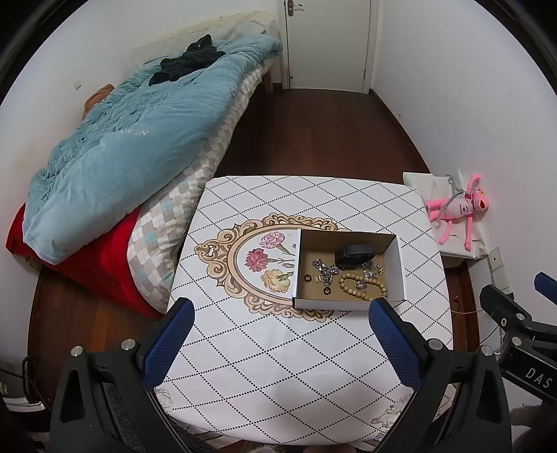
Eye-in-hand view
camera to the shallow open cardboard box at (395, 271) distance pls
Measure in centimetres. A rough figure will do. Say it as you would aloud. Thirty-three centimetres.
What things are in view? Bed, blue duvet, table, open box with jewelry-like items, pink toy, door, black gripper parts
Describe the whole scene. A bedroom is seen from above, with a table covered in a white diamond pattern and floral designs in the middle. An open box of small jewelry-like items sits on the table, and a bed with a blue duvet is on the left. A pink toy is on the right, a pale door is at the back, and black gripper parts show at the bottom and right.
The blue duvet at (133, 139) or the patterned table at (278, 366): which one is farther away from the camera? The blue duvet.
